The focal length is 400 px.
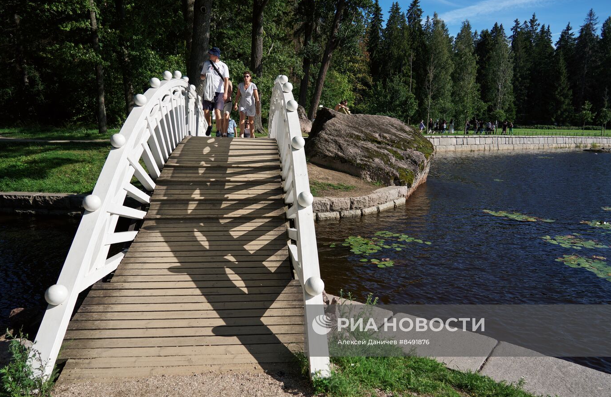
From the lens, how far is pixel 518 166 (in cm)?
2276

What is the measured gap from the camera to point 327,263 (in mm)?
7219

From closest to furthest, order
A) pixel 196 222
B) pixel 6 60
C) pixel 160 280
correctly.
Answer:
pixel 160 280 < pixel 196 222 < pixel 6 60

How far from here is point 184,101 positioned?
866cm

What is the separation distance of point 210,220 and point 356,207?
19.5ft

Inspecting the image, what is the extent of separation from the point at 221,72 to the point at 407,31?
56463mm

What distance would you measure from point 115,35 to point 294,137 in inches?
605

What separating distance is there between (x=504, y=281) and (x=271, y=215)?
4.06 metres

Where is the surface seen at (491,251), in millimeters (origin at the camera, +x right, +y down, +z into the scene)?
(3678, 1057, 7967)

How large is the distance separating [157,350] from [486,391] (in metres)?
2.70

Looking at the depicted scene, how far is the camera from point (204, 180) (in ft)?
19.5

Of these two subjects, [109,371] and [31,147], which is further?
[31,147]

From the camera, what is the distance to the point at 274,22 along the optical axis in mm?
25699

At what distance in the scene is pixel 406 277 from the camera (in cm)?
660

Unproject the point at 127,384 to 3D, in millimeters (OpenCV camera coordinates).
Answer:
(-1349, 1408, 3037)

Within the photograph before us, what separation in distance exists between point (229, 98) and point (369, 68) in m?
49.6

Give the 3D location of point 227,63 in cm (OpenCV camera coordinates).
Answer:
(-337, -585, 1742)

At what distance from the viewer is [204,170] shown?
6.31 metres

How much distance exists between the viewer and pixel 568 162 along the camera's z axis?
25.5m

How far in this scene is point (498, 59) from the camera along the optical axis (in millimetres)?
55570

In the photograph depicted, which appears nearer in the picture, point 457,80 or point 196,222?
point 196,222

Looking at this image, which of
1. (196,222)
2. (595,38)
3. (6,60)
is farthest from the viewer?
(595,38)

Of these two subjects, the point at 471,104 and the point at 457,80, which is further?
the point at 457,80
